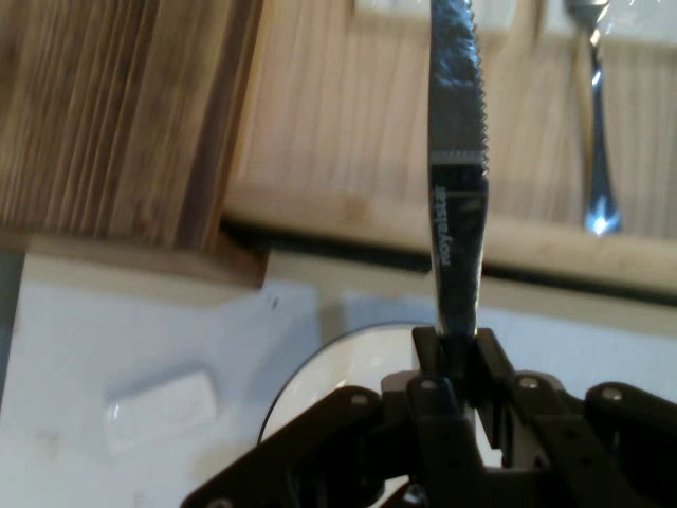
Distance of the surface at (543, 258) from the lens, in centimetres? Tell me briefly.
32.5 cm from the camera.
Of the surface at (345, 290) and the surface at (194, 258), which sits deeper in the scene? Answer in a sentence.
It would be the surface at (345, 290).
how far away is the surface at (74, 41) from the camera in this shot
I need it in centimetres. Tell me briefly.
About 33.2 cm.
